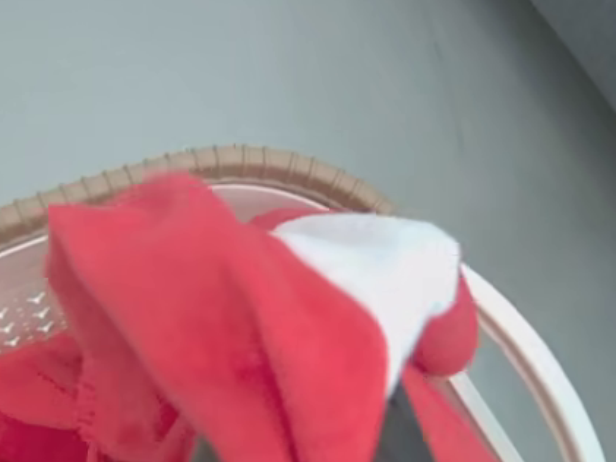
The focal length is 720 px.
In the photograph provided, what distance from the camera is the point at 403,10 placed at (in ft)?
1.57

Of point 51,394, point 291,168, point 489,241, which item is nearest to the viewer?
point 291,168

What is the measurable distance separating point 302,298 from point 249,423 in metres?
0.02

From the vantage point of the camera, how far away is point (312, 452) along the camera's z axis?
0.07 metres

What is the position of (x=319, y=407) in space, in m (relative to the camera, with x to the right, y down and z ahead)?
(0.001, 0.017, 0.069)

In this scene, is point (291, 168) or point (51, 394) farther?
point (51, 394)

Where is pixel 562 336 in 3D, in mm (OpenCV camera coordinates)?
(152, 63, 418)

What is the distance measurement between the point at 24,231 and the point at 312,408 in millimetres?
165

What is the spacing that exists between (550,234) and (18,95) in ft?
1.05

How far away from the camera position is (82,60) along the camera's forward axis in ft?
1.32

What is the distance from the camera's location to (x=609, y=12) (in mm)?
370

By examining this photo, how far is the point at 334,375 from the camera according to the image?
72mm

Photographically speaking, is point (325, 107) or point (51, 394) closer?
point (51, 394)

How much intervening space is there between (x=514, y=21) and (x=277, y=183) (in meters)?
0.34

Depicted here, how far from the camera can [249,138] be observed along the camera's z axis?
413 mm

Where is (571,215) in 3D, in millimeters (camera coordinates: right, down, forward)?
(170, -10, 454)

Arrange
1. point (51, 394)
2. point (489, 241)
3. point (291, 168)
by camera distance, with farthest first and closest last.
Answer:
point (489, 241), point (51, 394), point (291, 168)

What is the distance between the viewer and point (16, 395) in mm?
255

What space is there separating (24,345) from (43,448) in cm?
3.8

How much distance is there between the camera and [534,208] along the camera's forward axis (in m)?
0.45

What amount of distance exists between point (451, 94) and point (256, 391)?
0.41 meters

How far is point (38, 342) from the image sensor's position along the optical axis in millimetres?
264
